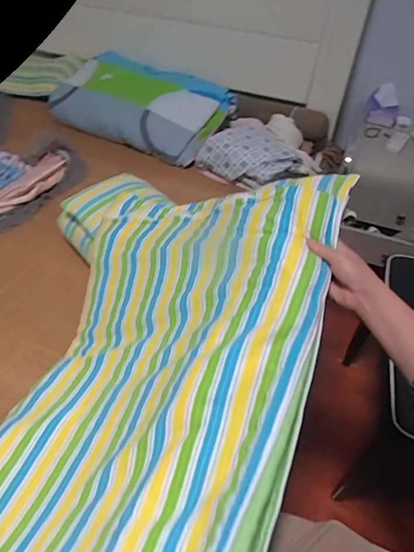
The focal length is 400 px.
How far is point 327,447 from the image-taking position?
107.9cm

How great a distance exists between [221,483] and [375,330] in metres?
0.268

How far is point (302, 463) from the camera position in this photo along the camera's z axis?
3.391 ft

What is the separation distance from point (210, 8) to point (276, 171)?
91.7cm

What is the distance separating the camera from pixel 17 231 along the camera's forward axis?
1031 mm

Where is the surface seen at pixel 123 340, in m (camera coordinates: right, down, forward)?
(-0.139, 0.108, 0.674)

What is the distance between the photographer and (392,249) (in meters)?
1.368

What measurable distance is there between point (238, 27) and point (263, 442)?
1659 mm

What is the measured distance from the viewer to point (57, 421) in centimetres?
62.4

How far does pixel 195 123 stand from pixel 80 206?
1.827 feet

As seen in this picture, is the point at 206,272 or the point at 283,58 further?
the point at 283,58

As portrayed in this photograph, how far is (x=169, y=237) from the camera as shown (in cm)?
70.4

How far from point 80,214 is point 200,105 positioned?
633 millimetres

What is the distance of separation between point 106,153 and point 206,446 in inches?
43.55

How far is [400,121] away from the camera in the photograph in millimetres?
1399

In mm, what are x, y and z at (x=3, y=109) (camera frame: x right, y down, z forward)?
(-715, -584, 1414)

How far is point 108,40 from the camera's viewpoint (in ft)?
6.542

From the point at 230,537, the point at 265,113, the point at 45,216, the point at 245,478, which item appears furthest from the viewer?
the point at 265,113

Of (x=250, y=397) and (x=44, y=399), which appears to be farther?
(x=44, y=399)

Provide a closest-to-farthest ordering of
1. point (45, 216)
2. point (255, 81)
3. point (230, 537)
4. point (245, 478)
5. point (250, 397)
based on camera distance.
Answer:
point (230, 537)
point (245, 478)
point (250, 397)
point (45, 216)
point (255, 81)

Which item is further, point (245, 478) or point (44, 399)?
point (44, 399)

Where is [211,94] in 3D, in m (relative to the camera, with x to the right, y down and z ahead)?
(0.014, -0.594, 1.318)

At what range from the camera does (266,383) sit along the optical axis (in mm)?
478
